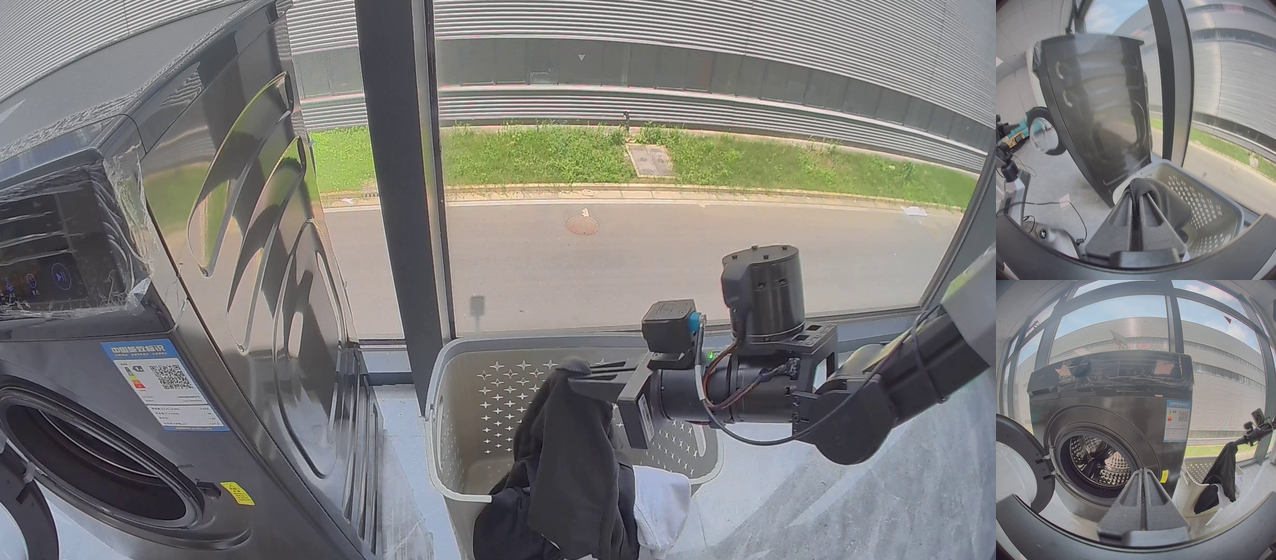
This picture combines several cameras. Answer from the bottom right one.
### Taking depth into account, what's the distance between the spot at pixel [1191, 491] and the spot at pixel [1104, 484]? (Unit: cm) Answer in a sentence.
The actual distance between the spot at pixel [1191, 491] and the spot at pixel [1104, 484] is close to 43.8 centimetres.

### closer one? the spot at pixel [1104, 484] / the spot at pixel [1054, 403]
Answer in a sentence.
Between the spot at pixel [1104, 484] and the spot at pixel [1054, 403], the lens is nearest to the spot at pixel [1054, 403].

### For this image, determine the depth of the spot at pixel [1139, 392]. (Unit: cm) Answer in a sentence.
The scene depth at the spot at pixel [1139, 392] is 21.9 centimetres.

